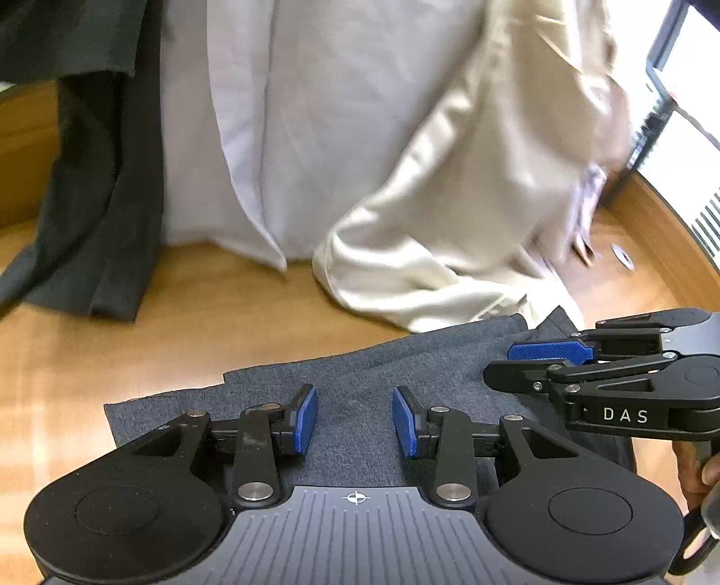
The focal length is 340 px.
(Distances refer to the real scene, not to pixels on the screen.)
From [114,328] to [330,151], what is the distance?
0.182 meters

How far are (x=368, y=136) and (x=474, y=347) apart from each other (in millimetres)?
148

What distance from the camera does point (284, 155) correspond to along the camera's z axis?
206mm

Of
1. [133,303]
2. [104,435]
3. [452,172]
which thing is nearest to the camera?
[104,435]

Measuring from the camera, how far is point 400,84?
0.566ft

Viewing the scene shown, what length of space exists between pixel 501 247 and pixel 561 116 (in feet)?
0.377

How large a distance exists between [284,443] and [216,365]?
10.9 centimetres

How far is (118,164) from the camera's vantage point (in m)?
0.180

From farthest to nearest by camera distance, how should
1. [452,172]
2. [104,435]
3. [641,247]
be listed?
[641,247], [452,172], [104,435]

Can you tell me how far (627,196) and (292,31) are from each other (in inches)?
29.63

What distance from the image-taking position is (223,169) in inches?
8.07

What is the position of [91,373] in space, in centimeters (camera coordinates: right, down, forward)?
(-16.2, 4.0, 15.6)

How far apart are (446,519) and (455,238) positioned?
223 mm

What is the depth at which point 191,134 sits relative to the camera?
0.612 feet

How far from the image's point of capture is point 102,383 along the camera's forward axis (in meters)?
0.156

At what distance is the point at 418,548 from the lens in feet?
0.151

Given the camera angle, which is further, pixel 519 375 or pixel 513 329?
pixel 513 329

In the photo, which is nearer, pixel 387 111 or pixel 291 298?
pixel 387 111

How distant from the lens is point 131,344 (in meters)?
0.176

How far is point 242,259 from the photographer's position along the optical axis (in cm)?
24.0

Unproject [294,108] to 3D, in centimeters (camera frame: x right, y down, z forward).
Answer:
(-4.0, -12.6, 18.5)

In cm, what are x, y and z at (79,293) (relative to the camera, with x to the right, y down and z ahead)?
(-19.5, -1.0, 17.7)
